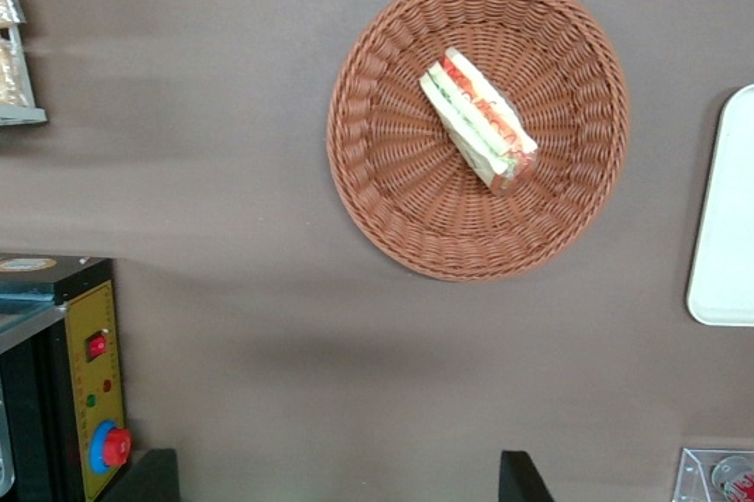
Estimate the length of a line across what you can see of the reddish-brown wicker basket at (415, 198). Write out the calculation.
True size: about 29.1 cm
Edges: (328, 125), (628, 125)
Size in the image = 628 - 328 = 300 px
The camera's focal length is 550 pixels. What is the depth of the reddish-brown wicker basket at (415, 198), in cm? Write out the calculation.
Distance from the camera = focal length * true size / size in the image = 550 * 29.1 / 300 = 53.4 cm
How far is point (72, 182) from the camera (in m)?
0.595
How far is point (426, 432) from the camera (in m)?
0.672
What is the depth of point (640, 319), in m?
0.636
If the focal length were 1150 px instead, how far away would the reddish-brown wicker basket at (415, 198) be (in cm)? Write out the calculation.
Distance from the camera = focal length * true size / size in the image = 1150 * 29.1 / 300 = 111.5 cm
